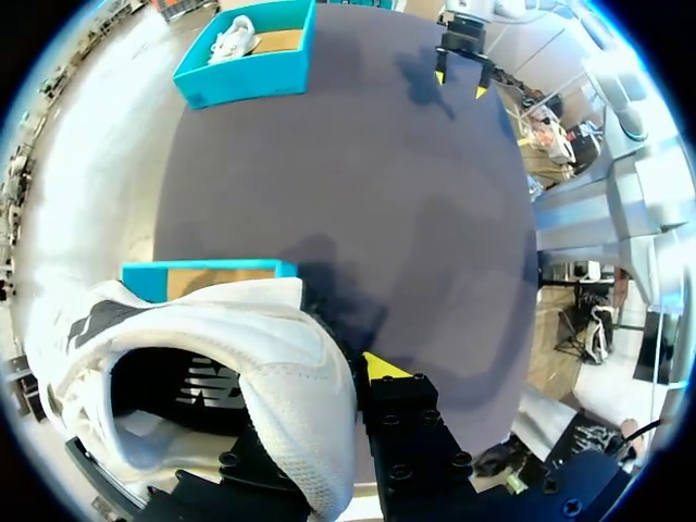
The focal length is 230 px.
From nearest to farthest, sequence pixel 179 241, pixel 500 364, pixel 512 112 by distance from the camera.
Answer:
pixel 179 241 → pixel 500 364 → pixel 512 112

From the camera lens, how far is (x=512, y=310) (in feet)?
1.548

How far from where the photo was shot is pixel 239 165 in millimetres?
409

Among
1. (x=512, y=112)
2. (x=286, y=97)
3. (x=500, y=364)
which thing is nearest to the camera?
(x=286, y=97)

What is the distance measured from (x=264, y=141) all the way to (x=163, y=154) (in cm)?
28.2

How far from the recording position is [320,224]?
0.425 meters

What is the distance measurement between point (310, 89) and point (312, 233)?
0.365 m

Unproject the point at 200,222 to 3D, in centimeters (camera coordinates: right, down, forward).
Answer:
(-29.8, -8.9, 39.7)

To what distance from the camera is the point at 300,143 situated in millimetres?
425

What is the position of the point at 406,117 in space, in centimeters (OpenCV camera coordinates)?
(14.2, -35.3, 45.4)

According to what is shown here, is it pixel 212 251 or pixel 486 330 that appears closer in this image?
pixel 212 251

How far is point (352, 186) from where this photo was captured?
1.425ft

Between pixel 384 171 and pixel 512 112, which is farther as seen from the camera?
pixel 512 112

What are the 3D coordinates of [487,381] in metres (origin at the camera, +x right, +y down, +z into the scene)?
(0.366, 0.299, 0.461)

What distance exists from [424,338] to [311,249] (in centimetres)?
29.1

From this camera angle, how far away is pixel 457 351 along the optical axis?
45.1 cm

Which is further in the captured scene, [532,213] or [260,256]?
[532,213]

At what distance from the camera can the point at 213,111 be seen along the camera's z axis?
402 mm

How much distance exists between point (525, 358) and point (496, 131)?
0.674m

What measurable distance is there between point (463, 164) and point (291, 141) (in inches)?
15.77

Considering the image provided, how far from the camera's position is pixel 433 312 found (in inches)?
17.55

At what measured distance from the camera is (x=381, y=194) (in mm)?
440

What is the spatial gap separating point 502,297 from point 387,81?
0.628 m
